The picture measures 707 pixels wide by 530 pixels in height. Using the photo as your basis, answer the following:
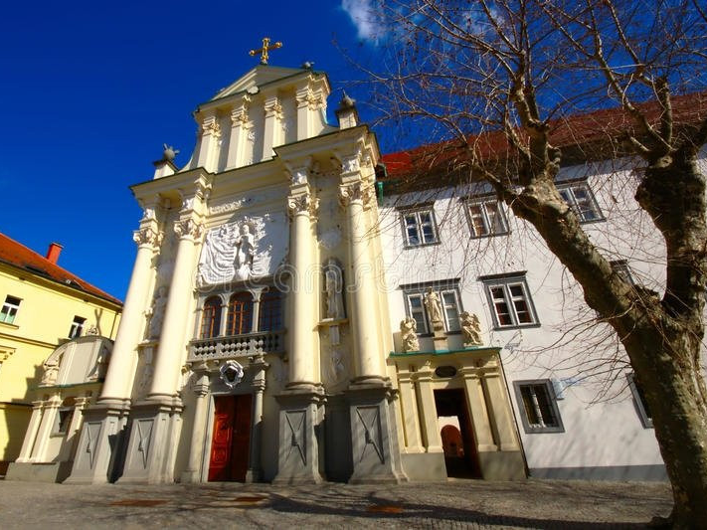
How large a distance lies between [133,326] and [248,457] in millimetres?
6587

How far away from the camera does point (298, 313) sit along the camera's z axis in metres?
11.8

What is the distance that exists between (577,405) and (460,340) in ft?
11.3

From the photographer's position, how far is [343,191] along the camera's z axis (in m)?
13.4

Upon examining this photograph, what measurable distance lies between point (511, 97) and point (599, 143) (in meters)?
2.52

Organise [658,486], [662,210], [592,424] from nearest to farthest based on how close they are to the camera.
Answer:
[662,210], [658,486], [592,424]

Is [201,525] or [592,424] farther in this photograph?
[592,424]

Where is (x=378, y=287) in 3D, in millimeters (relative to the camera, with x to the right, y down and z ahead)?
(816, 765, 12680)

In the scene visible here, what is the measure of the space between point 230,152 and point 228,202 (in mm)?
2683

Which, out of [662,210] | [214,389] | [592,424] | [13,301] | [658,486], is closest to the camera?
[662,210]

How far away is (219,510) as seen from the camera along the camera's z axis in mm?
6188

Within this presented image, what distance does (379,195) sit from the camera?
15176mm

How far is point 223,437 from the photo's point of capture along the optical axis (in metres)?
11.7

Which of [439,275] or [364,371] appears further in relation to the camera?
[439,275]

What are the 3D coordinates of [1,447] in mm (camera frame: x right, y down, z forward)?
(-15884, 8242, 16612)

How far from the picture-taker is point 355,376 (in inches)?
420

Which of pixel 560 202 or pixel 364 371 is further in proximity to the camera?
pixel 364 371

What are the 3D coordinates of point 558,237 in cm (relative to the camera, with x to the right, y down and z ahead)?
(256, -35, 479)

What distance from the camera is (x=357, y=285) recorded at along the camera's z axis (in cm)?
1176

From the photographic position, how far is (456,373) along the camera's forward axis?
1118cm

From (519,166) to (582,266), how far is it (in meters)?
1.65

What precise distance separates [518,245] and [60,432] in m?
18.0

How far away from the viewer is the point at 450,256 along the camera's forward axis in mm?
13437
